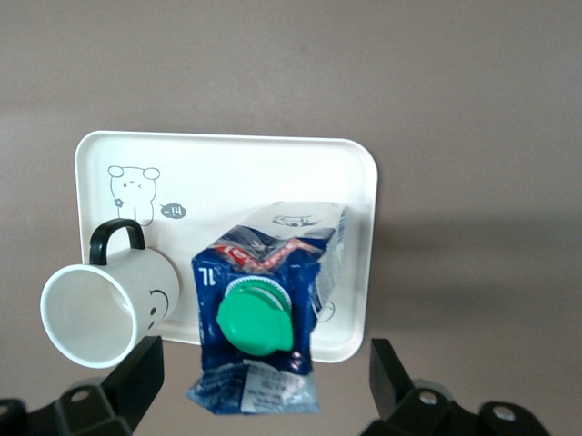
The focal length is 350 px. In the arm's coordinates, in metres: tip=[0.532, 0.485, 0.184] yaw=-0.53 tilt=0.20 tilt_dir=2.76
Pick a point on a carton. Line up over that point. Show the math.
Carton: pixel (268, 310)
Where the gripper would land: (270, 347)
Gap right in the picture ≈ 0.002 m
Gap up in the picture ≈ 0.023 m
Picture right, in the arm's axes = (cos(yaw), sin(yaw)) = (cos(-0.53), sin(-0.53)) = (0.863, -0.506)
Picture up, in the arm's axes = (-sin(yaw), cos(yaw)) = (0.506, 0.863)
Move = gap right · picture right + gap up · picture up = 0.002 · (0.863, -0.506) + 0.023 · (0.506, 0.863) = (0.013, 0.019) m
Goal = tip + move = (0.532, 0.485) + (0.013, 0.019) = (0.545, 0.504) m
Length of the move = √(0.013² + 0.019²) = 0.023 m
Lined up before moving (within 0.02 m)? 0.023 ≥ 0.02, so no
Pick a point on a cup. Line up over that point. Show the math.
Cup: pixel (105, 304)
Where the gripper would land: (270, 347)
Gap right in the picture ≈ -0.211 m
Gap up in the picture ≈ -0.052 m, ignoring height (the point only appears above the landing spot because of the viewpoint)
Picture right, in the arm's axes = (cos(yaw), sin(yaw)) = (cos(-0.53), sin(-0.53)) = (0.863, -0.506)
Picture up, in the arm's axes = (-sin(yaw), cos(yaw)) = (0.506, 0.863)
Move = gap right · picture right + gap up · picture up = -0.211 · (0.863, -0.506) + (-0.052) · (0.506, 0.863) = (-0.208, 0.062) m
Goal = tip + move = (0.532, 0.485) + (-0.208, 0.062) = (0.324, 0.547) m
Length of the move = √((-0.208)² + 0.062²) = 0.217 m
Lined up before moving (within 0.02 m)? 0.217 ≥ 0.02, so no
